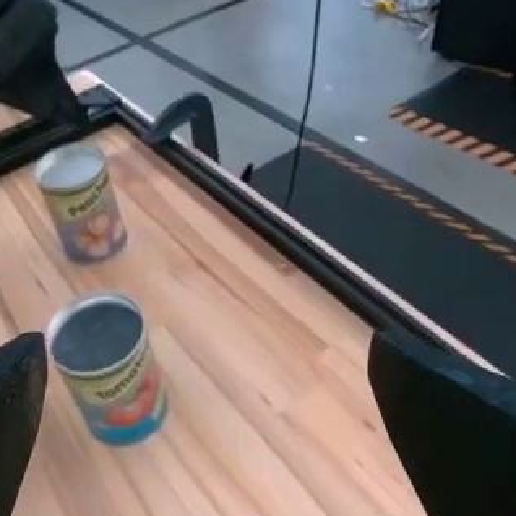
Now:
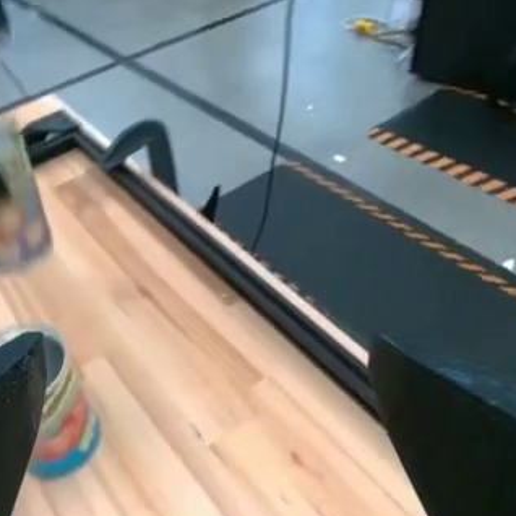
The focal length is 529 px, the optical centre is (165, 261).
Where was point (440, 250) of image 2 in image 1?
[464, 231]
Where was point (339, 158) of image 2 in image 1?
[361, 138]
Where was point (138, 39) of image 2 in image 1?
[152, 20]
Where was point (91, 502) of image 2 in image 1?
[163, 467]
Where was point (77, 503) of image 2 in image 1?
[149, 468]
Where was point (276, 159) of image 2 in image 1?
[302, 139]
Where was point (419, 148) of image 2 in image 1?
[442, 128]
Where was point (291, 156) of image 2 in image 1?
[310, 137]
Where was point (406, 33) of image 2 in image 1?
[427, 10]
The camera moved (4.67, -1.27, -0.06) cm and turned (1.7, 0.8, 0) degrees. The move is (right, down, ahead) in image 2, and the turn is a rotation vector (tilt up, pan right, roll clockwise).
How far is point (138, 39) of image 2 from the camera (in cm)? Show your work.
Same point in image 1: (152, 20)
Lens distortion: small
With the camera's turn undone = (152, 20) rotated by (-1.7, -0.8, 0) degrees = (145, 39)
Disparity in x = 145 - 138 = 7 px, too small to triangulate
Depth by eye ≈ 319.3 cm
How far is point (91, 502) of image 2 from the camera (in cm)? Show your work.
Same point in image 1: (163, 467)
Lens distortion: small
With the camera's turn undone = (163, 467) rotated by (-1.7, -0.8, 0) degrees = (156, 485)
Disparity in x = 156 - 91 = 65 px
Pixels from centre = 156 - 165 = -9 px
Depth = (focal length * move right - pixels from centre * move ahead) / disparity = (529 * 4.67 - (-9) * (-0.06)) / 65 = (2470.43 - 0.54) / 65 = 2469.89 / 65 = 38.0 cm
